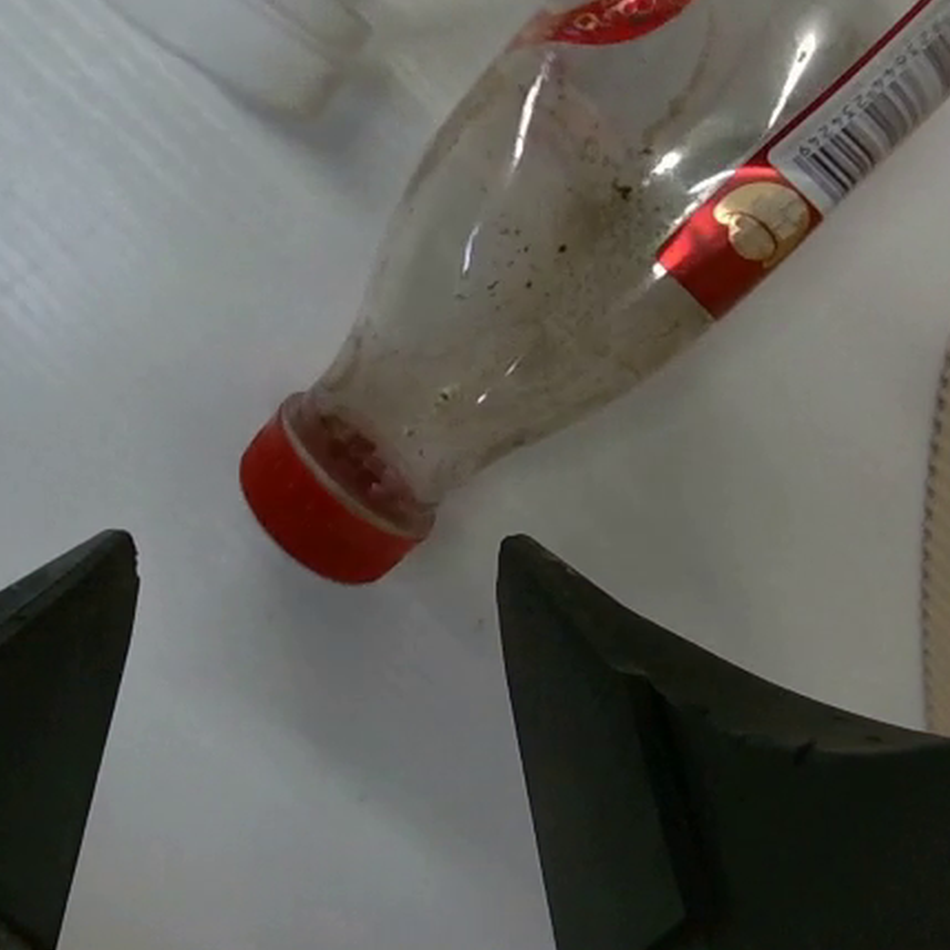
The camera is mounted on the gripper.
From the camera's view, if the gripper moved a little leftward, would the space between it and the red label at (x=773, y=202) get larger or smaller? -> larger
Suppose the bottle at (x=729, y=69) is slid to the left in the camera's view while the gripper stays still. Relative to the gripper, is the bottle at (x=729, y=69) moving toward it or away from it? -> toward it
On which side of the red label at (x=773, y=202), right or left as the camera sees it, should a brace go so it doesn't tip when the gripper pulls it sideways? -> left
